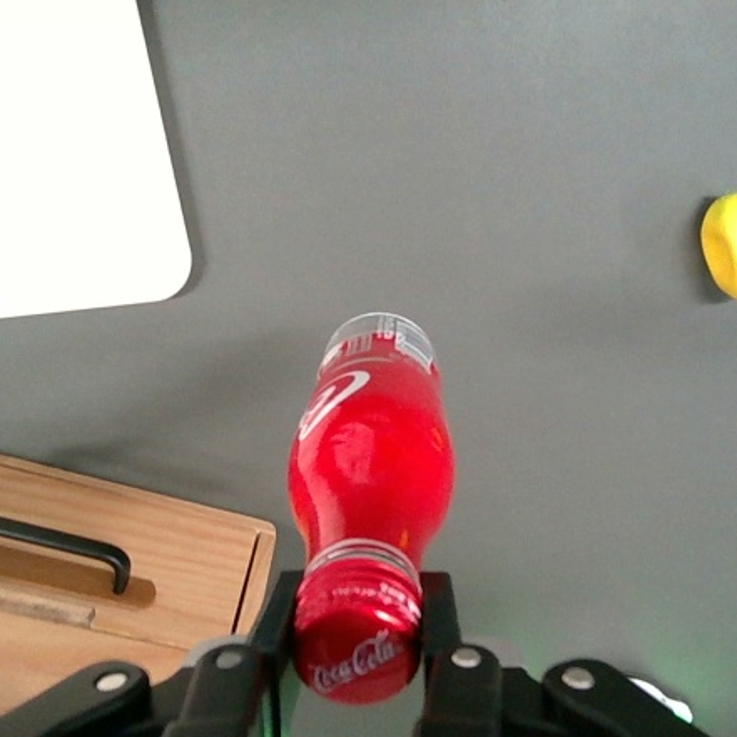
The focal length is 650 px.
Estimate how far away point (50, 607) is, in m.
0.42
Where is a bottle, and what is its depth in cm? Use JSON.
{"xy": [371, 467], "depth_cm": 17.6}
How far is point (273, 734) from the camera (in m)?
0.12
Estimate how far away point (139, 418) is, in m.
0.54
